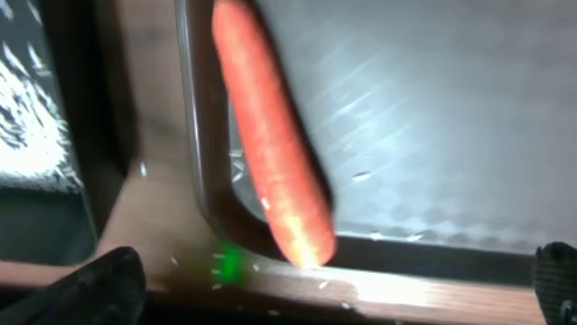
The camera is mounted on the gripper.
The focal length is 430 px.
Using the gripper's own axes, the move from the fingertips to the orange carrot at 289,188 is 0.9 inches to the left, 1.6 inches down and 3.5 inches forward.
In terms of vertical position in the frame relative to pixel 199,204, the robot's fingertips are further down.
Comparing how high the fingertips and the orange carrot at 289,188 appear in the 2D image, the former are lower.
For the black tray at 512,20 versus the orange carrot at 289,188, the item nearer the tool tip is the orange carrot.
